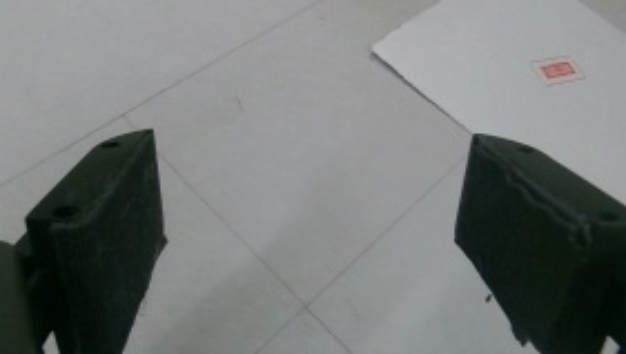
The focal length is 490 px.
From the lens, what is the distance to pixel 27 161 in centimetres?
15.1

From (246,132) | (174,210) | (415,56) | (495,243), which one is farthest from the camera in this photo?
(415,56)

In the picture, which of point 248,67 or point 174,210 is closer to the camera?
point 174,210

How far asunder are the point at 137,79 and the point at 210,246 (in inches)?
2.87

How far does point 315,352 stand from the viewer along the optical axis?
0.442 feet

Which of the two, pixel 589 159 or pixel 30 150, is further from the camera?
pixel 589 159

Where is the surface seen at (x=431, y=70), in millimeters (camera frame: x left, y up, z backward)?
(-48, 43, -204)

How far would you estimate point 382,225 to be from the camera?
161 mm

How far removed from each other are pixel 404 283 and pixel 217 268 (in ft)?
0.19

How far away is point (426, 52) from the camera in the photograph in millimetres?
209

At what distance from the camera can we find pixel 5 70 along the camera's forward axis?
0.17 metres

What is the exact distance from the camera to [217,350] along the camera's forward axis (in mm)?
130

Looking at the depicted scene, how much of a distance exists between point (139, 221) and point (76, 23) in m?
0.13

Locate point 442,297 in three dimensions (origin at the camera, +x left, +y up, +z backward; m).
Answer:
(-0.040, -0.037, -0.151)

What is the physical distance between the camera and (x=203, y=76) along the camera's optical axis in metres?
0.18

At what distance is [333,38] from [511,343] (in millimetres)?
133

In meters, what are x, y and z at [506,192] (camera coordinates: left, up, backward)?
(-0.036, -0.003, -0.094)

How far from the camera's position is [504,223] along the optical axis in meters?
0.10

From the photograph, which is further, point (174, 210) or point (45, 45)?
point (45, 45)

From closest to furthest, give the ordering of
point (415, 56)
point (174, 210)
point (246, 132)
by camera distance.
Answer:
point (174, 210), point (246, 132), point (415, 56)

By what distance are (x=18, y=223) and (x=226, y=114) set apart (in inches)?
3.02

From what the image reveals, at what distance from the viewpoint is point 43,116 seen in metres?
0.16

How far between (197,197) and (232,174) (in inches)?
0.57
